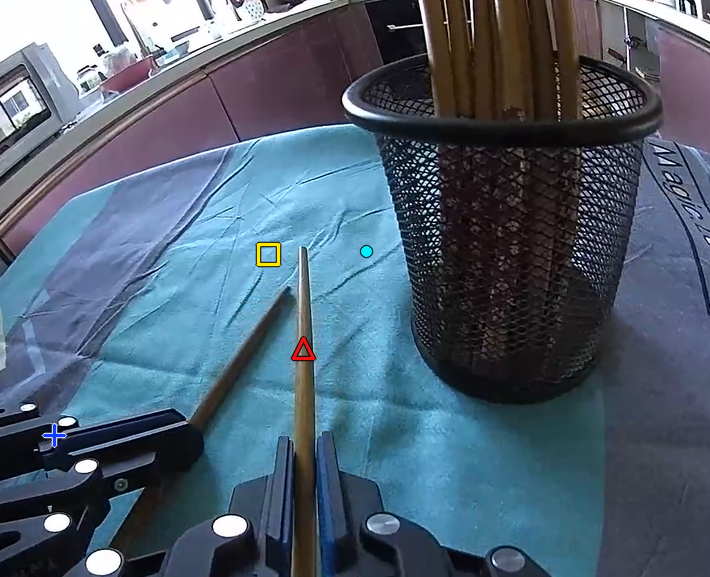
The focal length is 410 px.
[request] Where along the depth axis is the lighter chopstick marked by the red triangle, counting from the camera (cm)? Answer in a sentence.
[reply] Relative to the camera, the lighter chopstick marked by the red triangle sits at a depth of 14.8 centimeters.
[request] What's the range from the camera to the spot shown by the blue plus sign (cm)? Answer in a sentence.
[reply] Looking through the camera, the spot shown by the blue plus sign is about 11.3 centimeters away.
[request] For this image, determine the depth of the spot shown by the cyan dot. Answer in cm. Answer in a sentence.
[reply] From where the picture was taken, the spot shown by the cyan dot is about 20.7 centimeters away.
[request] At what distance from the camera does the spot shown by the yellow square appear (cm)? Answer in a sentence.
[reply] Seen from the camera, the spot shown by the yellow square lies at a depth of 22.5 centimeters.
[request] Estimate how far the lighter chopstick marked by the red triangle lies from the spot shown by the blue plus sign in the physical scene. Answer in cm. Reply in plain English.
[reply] Straight-line distance, the spot shown by the blue plus sign to the lighter chopstick marked by the red triangle: 10.3 centimeters.
